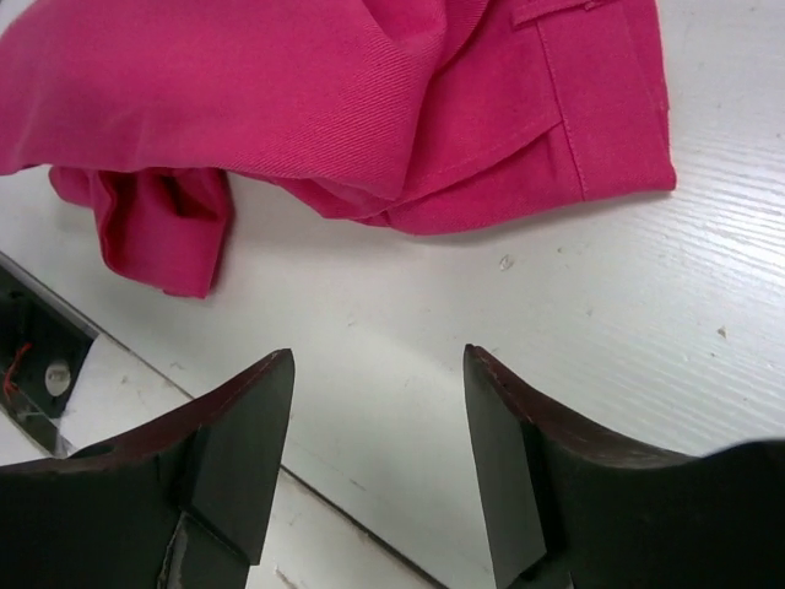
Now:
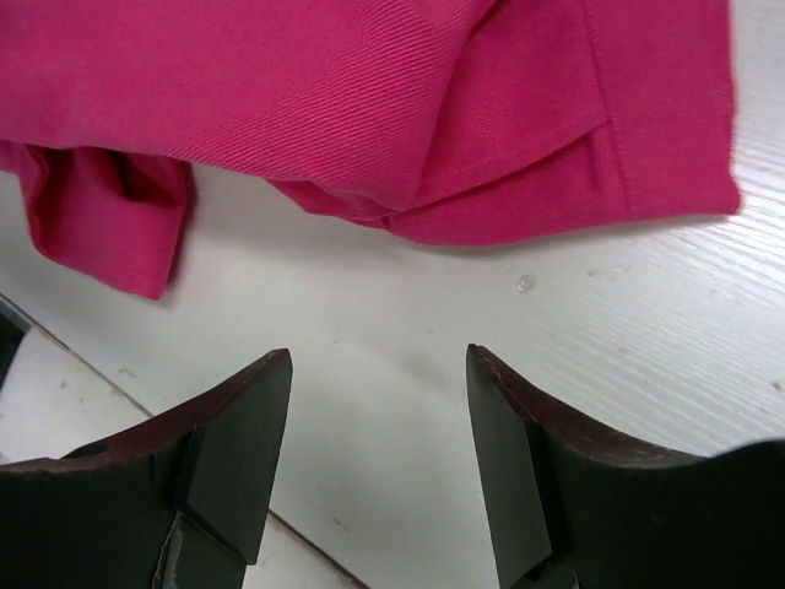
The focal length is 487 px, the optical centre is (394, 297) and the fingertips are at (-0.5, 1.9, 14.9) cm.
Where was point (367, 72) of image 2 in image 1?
[358, 92]
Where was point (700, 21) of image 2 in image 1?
[633, 39]
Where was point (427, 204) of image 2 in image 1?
[418, 199]
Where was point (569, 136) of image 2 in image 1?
[530, 136]
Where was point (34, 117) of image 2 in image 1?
[111, 149]
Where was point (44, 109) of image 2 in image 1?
[118, 142]
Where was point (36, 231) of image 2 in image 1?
[106, 250]
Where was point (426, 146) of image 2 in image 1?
[409, 148]
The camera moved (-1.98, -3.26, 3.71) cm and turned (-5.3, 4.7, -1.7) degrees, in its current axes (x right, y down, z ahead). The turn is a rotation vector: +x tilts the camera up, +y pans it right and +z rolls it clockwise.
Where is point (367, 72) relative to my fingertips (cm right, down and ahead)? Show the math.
In image 1: (358, 92)
Lens distortion: small
With the camera's turn undone = (358, 92) rotated by (5.3, -4.7, 1.7) degrees = (322, 33)
Parallax in x = 322 − 367 = -45 px
Pixels from centre = 322 − 394 = -72 px
Depth = (focal length × move right − pixels from centre × move ahead) ÷ parallax = (487 × (-1.98) − (-72) × 3.71) ÷ (-45) = (-964.26 − (-267.12)) ÷ (-45) = -697.14 ÷ (-45) = 15.5 cm
Right of the camera = (x − centre x) × depth ÷ focal length = (367 − 394) × 15.5 ÷ 487 = -0.9 cm
Down from the camera = (y − centre y) × depth ÷ focal length = (72 − 297) × 15.5 ÷ 487 = -7.2 cm
Offset = (right, down, depth) − fingertips = (-0.9, -7.2, 15.5) − (-0.5, 1.9, 14.9) = (-0.4, -9.1, 0.6) cm
Between the fingers? no
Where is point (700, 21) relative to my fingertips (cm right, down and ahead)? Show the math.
In image 1: (633, 39)
Lens distortion: small
With the camera's turn undone = (633, 39) rotated by (5.3, -4.7, 1.7) degrees = (605, -4)
Parallax in x = 605 − 700 = -95 px
Pixels from centre = 605 − 394 = 211 px
Depth = (focal length × move right − pixels from centre × move ahead) ÷ parallax = (487 × (-1.98) − 211 × 3.71) ÷ (-95) = (-964.26 − 782.81) ÷ (-95) = -1747.07 ÷ (-95) = 18.4 cm
Right of the camera ≈ 11.7 cm
Down from the camera ≈ -10.6 cm
Offset = (right, down, depth) − fingertips = (11.7, -10.6, 18.4) − (-0.5, 1.9, 14.9) = (12.2, -12.5, 3.5) cm
Between the fingers? no
